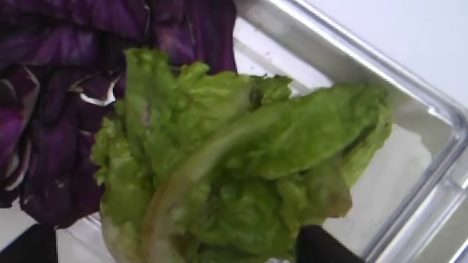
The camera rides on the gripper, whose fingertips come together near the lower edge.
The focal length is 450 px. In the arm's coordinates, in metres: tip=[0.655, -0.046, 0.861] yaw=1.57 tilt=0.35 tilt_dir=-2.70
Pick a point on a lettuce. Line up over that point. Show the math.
Lettuce: at (234, 173)
Going straight down, the gripper lands at: (196, 216)
Gap right in the picture ~ 0.014 m
Gap up in the picture ~ 0.016 m
Picture right, in the arm's axes = (cos(yaw), sin(yaw)) = (cos(1.57), sin(1.57)) = (0.001, 1.000)
Picture up, in the arm's axes = (-sin(yaw), cos(yaw)) = (-1.000, 0.001)
Move = gap right * picture right + gap up * picture up = 0.014 * (0.001, 1.000) + 0.016 * (-1.000, 0.001) = (-0.016, 0.014) m
Goal = tip + move = (0.655, -0.046) + (-0.016, 0.014) = (0.639, -0.032) m
Length of the move = sqrt((-0.016)**2 + 0.014**2) = 0.021 m
Lined up already (within 0.02 m)? 0.021 >= 0.02, so no
